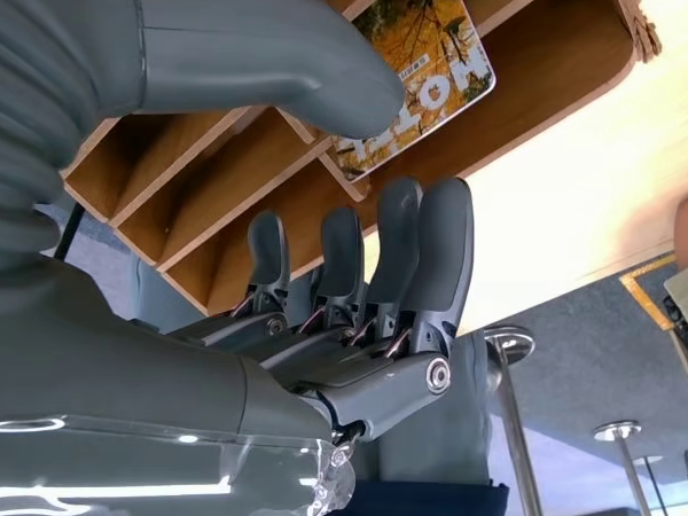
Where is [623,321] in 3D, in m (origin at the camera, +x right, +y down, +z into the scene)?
(1.146, 0.262, 2.001)

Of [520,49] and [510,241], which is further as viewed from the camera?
[510,241]

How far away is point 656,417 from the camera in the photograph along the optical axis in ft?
9.36

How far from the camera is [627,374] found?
239.5 cm

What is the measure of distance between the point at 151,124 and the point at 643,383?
2842 mm

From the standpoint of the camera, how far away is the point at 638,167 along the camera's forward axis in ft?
1.15

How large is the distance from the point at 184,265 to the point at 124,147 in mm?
62

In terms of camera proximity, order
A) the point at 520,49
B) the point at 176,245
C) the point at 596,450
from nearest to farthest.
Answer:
1. the point at 520,49
2. the point at 176,245
3. the point at 596,450

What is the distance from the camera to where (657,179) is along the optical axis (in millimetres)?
359

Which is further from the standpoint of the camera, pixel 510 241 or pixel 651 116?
pixel 510 241

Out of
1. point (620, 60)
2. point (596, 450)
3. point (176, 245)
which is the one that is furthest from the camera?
point (596, 450)

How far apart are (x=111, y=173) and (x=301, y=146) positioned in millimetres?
101

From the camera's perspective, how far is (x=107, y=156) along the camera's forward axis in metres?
0.24

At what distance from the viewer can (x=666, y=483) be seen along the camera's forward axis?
131.32 inches

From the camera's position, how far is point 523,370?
7.638 ft

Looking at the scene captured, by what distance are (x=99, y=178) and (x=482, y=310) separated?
378mm

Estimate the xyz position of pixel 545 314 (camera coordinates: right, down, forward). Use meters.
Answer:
(0.794, 0.224, 1.956)

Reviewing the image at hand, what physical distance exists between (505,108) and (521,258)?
29.7 centimetres

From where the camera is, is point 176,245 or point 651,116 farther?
point 651,116

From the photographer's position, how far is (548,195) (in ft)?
1.23

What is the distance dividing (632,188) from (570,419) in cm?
287.4

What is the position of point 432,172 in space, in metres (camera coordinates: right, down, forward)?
(0.031, -0.030, 0.176)

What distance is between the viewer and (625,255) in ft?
1.42
